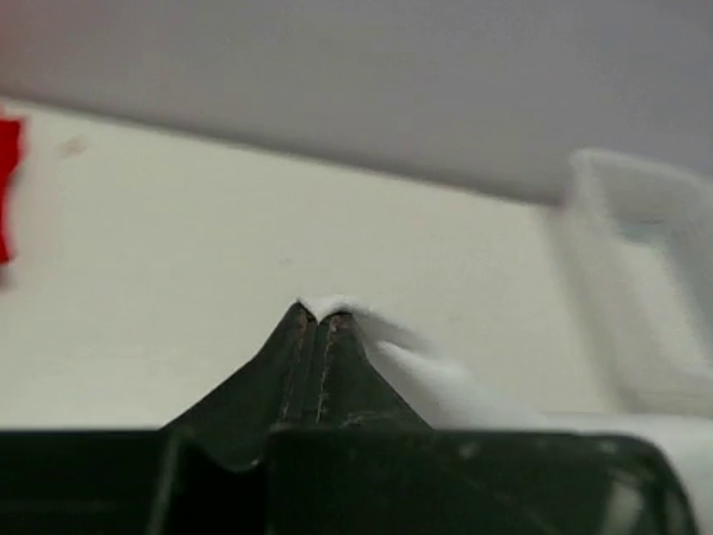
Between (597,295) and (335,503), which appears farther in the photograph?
(597,295)

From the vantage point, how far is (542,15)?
71.9cm

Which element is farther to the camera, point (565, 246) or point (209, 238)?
point (565, 246)

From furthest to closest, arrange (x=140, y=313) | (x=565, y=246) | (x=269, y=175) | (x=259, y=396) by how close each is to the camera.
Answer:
(x=565, y=246) > (x=269, y=175) > (x=140, y=313) > (x=259, y=396)

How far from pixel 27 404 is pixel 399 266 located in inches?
16.41

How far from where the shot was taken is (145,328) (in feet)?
2.011

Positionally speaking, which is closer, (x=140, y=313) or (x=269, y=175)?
(x=140, y=313)

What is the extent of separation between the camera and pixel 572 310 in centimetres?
84.4

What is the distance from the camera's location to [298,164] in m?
0.819

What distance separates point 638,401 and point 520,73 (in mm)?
414

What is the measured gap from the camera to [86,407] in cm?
55.2

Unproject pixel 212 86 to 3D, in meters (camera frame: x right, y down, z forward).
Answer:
(-0.163, -0.205, 0.739)

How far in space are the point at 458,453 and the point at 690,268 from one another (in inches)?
41.37

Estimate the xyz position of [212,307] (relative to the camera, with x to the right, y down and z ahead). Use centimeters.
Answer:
(-14.2, 3.9, 65.3)

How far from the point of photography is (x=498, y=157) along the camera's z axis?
35.06 inches

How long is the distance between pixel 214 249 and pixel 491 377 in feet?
1.085

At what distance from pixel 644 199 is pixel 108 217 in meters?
0.740

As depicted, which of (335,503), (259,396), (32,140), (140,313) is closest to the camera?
(335,503)

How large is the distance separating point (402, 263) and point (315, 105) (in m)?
0.214

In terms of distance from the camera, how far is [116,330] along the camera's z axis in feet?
1.972

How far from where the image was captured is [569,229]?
2.989 feet

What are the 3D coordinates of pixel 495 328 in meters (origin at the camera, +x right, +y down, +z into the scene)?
(0.161, 0.071, 0.774)

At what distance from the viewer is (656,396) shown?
80.6cm
